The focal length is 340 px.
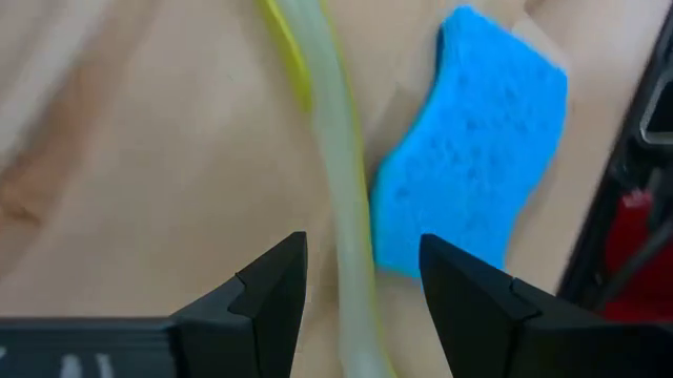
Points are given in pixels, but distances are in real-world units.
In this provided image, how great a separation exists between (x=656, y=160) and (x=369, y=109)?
0.515ft

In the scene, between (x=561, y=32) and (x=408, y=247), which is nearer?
(x=408, y=247)

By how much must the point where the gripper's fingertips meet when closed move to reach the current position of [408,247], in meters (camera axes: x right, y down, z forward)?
(0.016, 0.002, 0.017)

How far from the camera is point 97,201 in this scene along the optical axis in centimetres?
10.2

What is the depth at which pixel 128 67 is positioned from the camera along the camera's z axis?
10.3 cm

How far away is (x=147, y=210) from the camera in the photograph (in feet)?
0.351

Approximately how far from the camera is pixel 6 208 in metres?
0.094

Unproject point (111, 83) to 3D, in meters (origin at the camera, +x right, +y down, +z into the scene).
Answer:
(-0.068, -0.033, 0.101)

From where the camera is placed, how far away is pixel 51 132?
9.7cm

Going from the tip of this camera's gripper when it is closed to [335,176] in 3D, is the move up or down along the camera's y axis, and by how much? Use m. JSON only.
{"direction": "up", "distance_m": 0.024}

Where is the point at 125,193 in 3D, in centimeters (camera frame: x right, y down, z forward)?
(-6.6, 0.1, 10.5)

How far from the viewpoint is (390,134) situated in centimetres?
13.8

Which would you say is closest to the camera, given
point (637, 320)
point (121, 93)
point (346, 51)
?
point (121, 93)

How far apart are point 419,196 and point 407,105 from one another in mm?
40

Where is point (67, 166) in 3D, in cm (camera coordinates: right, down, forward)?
(-7.9, -0.7, 9.9)

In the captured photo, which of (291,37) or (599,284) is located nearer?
(291,37)

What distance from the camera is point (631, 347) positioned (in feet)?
0.128

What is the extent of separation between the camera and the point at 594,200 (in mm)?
186

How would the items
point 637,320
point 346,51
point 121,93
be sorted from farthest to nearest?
point 637,320 → point 346,51 → point 121,93

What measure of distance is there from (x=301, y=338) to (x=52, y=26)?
127 mm

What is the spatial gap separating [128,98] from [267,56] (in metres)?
0.046

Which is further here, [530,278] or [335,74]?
[530,278]

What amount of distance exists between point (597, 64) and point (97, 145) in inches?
9.22

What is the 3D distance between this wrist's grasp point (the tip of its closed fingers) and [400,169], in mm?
33

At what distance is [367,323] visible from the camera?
12.7 centimetres

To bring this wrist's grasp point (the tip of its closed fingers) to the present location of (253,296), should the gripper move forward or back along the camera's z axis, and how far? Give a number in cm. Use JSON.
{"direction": "back", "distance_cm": 4.4}

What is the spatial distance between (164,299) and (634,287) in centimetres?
21.3
